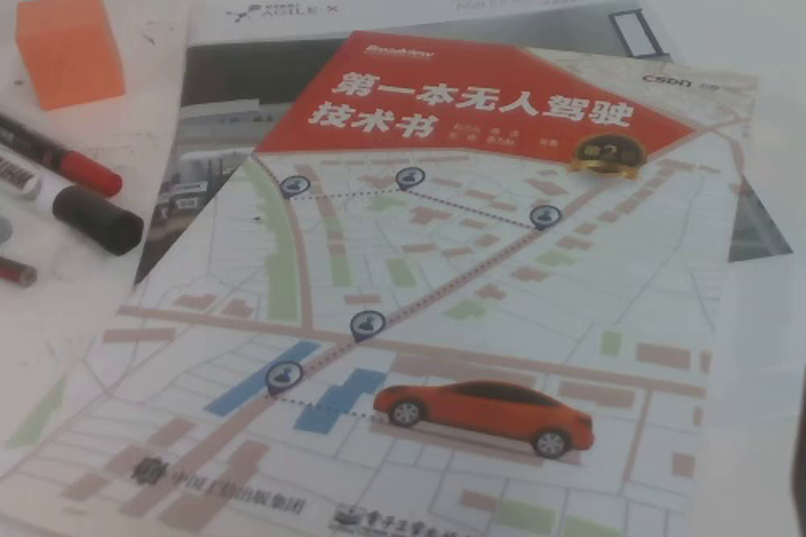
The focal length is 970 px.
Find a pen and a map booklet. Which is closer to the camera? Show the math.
Pen: at (76, 167), depth ≈ 37.3 cm
Map booklet: at (403, 383), depth ≈ 26.8 cm
Compare the depths: 26.8 < 37.3
Answer: map booklet
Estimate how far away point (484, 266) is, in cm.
30.3
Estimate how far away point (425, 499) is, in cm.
23.9
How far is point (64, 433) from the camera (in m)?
0.261
